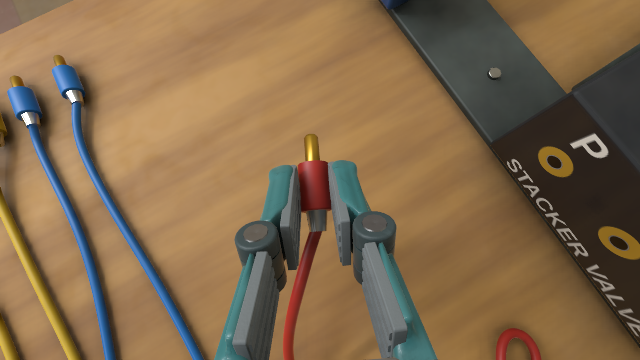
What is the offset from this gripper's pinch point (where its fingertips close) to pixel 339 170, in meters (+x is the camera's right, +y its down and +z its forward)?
(0.011, -0.014, -0.004)

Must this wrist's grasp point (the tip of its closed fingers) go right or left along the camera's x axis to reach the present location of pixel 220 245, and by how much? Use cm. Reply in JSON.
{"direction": "left", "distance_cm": 7.2}

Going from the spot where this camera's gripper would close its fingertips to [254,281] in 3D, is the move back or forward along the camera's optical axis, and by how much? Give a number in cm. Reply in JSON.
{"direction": "back", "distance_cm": 5.0}

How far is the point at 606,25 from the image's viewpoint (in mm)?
255

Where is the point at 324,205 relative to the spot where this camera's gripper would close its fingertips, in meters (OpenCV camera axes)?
(0.004, 0.002, 0.005)

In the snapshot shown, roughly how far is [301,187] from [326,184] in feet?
0.040

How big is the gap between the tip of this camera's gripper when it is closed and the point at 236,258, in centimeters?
11.2

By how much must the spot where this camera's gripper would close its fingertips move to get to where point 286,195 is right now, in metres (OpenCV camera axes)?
(-0.011, -0.004, -0.016)

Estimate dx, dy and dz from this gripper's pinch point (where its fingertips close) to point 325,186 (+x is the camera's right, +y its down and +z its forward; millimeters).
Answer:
(5, -7, 8)

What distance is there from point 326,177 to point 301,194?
0.049 ft

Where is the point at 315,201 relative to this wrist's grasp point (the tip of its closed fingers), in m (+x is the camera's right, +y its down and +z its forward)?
(0.000, 0.000, 0.004)

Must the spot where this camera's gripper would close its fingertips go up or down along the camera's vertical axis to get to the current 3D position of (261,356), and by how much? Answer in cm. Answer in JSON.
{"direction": "down", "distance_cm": 3.8}

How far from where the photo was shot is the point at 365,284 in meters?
0.099

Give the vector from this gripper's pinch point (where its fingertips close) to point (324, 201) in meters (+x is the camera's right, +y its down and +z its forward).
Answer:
(0.004, 0.000, 0.006)

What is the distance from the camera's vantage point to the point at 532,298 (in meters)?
0.208

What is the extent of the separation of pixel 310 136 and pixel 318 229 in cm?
4.7

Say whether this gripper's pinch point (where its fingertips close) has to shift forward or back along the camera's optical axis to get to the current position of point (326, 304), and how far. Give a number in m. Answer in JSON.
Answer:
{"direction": "forward", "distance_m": 0.074}

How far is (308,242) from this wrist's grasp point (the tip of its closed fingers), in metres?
0.021

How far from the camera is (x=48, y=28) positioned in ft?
0.873

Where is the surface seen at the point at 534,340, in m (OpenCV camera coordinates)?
(0.146, 0.110, 0.202)
